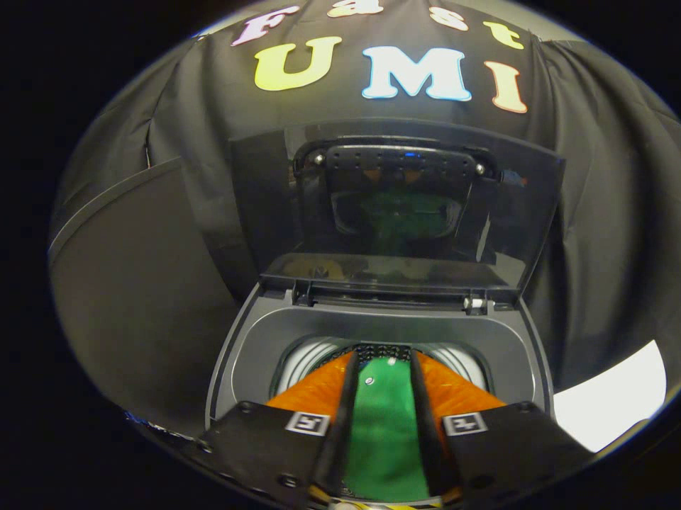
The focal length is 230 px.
depth from camera for the grey top-loading washing machine @ (248, 354)
Use m. Roughly is fine.

Approx. 0.25 m.

Give me the depth of the surface at (421, 171). Use m. Roughly is fine.

Approx. 0.18 m.

How far would I have to move to get from the surface at (387, 159) to the surface at (418, 189) in a straight line? Use m. Roughly is fine.

Approx. 0.04 m.

